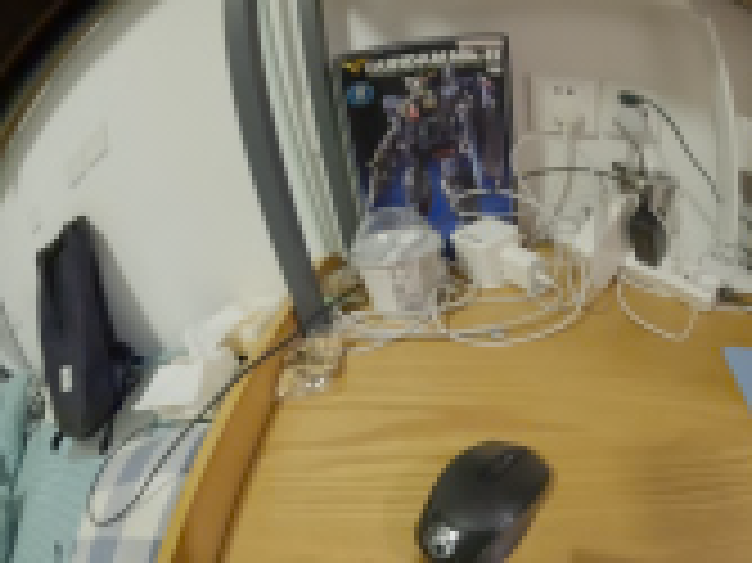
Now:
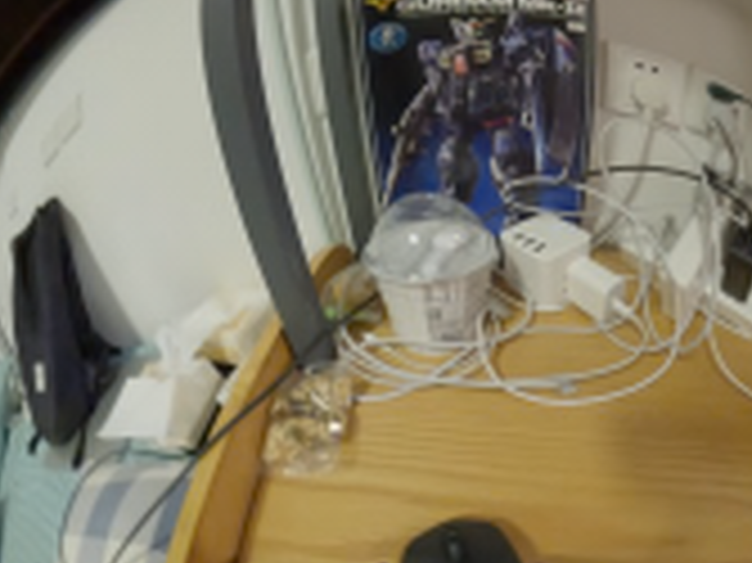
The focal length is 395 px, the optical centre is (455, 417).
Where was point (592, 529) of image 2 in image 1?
[511, 418]
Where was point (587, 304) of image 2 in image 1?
[519, 279]
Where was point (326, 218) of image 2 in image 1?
[325, 238]
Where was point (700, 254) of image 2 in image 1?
[601, 229]
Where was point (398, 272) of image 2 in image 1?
[373, 260]
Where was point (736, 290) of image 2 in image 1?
[647, 257]
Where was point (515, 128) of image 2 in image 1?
[456, 155]
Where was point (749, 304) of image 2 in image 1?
[662, 267]
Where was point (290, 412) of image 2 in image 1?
[297, 360]
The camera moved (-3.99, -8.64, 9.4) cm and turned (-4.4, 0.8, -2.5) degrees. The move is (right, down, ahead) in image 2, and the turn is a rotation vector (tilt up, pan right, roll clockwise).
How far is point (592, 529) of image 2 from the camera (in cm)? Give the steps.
In image 1: (511, 418)
Lens distortion: too large to triangulate
Depth by eye ≈ 21.5 cm
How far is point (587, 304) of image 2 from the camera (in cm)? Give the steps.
In image 1: (519, 279)
Lens distortion: too large to triangulate
Depth by eye ≈ 30.7 cm
